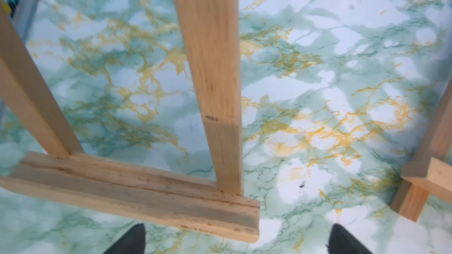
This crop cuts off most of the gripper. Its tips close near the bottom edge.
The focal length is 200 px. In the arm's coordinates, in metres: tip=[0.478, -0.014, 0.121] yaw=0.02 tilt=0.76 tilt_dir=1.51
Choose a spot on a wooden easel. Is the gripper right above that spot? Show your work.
Wooden easel: at (69, 177)
Where the gripper would land: (227, 218)
Gap right in the image ≈ -0.117 m
Gap up in the image ≈ 0.028 m
Image right, in the arm's axes = (cos(yaw), sin(yaw)) = (cos(0.02), sin(0.02)) = (1.000, 0.020)
Image up, in the arm's axes = (-sin(yaw), cos(yaw)) = (-0.020, 1.000)
Move = gap right * image right + gap up * image up = -0.117 * (1.000, 0.020) + 0.028 * (-0.020, 1.000) = (-0.118, 0.026) m
Target = tip + move = (0.478, -0.014) + (-0.118, 0.026) = (0.360, 0.012) m
Distance to move = sqrt((-0.118)^2 + 0.026^2) = 0.121 m
Lined up (within 0.02 m)? 0.121 >= 0.02, so no
